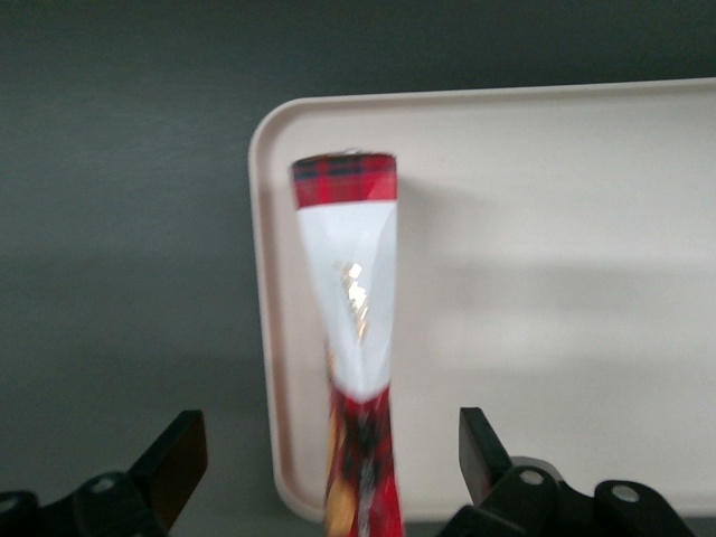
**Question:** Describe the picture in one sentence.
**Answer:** A long, shiny package with red plaid and white sections lies partly over a cream tray on a dark surface, with black gripper fingers at the bottom of the view.

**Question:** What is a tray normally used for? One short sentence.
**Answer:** A tray is normally used for holding or carrying things.

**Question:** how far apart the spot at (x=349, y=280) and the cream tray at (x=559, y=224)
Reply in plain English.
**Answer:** The actual distance between the spot at (x=349, y=280) and the cream tray at (x=559, y=224) is close to 167 mm.

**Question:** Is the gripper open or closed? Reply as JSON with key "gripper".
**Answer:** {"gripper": "open"}

